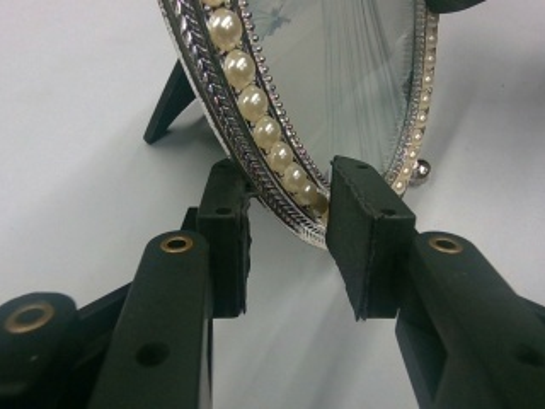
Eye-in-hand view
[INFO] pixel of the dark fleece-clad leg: Not in frame.
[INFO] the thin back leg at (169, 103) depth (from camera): 0.17 meters.
